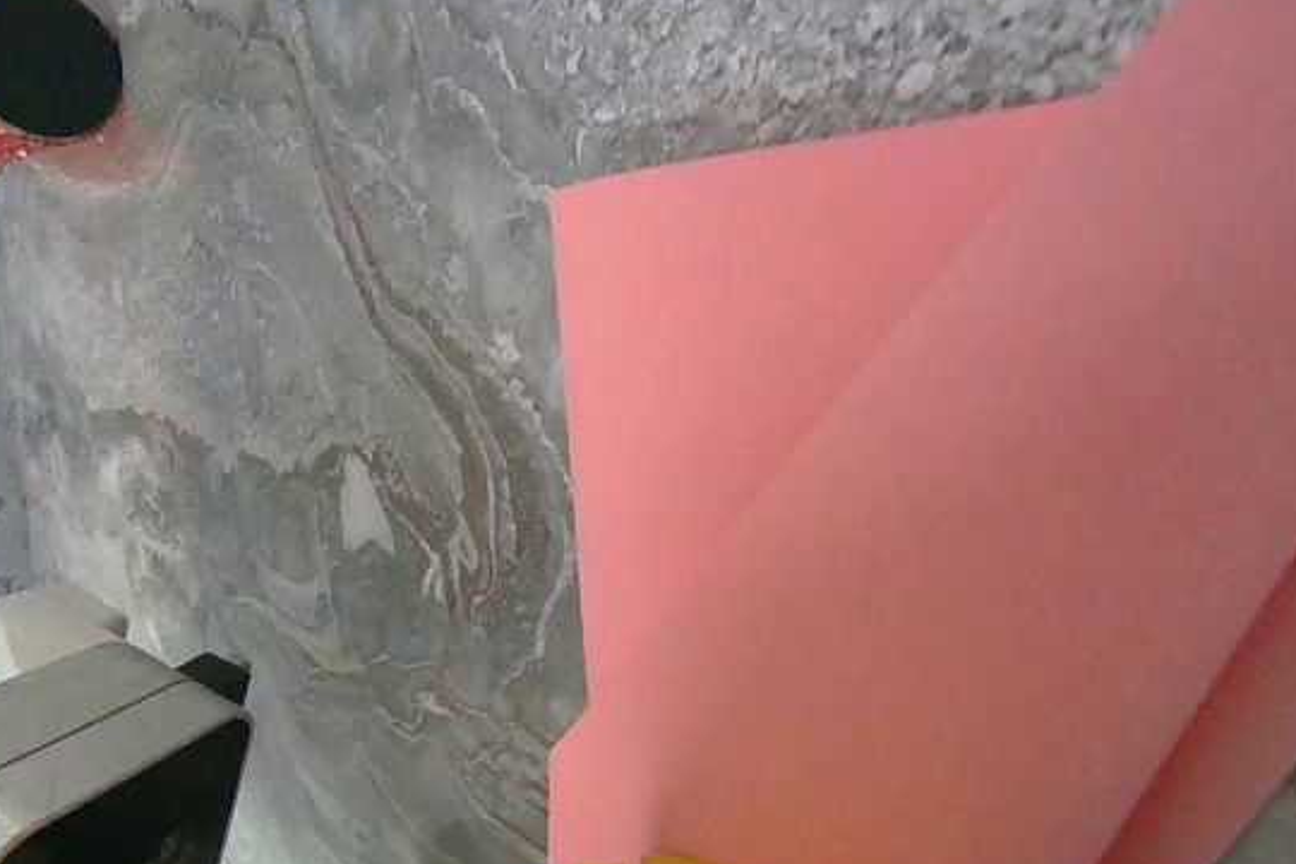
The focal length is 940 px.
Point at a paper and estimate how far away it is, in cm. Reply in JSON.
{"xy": [906, 694], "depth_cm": 6.6}
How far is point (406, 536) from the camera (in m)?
0.154
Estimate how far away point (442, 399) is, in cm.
13.7
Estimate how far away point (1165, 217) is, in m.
0.051
